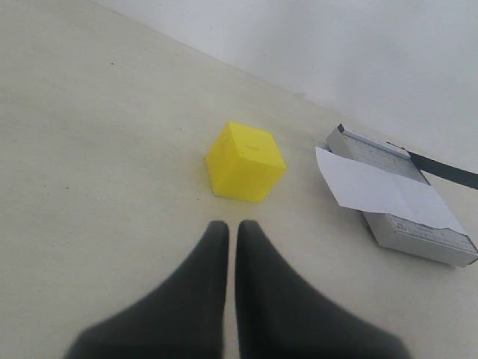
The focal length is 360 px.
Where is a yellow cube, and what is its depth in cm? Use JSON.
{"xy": [244, 162], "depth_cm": 36.5}
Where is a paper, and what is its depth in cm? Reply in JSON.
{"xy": [361, 186], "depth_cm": 50.0}
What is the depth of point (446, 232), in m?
0.531
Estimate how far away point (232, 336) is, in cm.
29.0
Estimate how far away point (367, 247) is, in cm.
47.0
